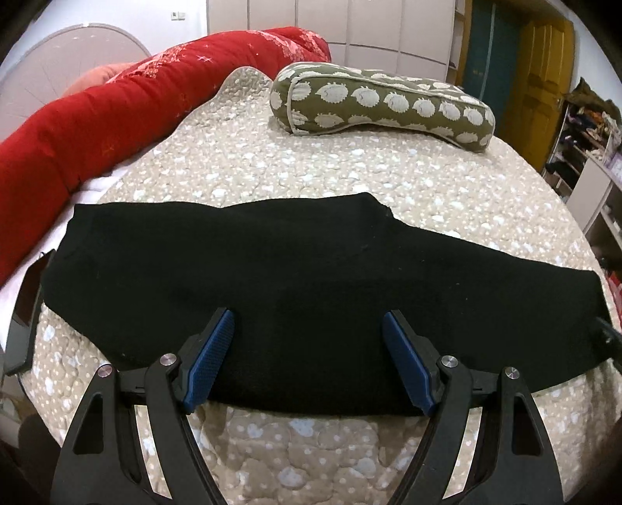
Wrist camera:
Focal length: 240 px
Can you tell how far the spot at pixel 420,356 is from the camera (m)? 0.075 m.
Hey, which is nearer the camera, the spot at pixel 331,278 or the spot at pixel 472,176? The spot at pixel 331,278.
From the camera's point of view, how much farther is the spot at pixel 214,72 than the spot at pixel 441,120 (m)? 0.062 m.
The spot at pixel 240,380 — depth (m)? 0.100 m.
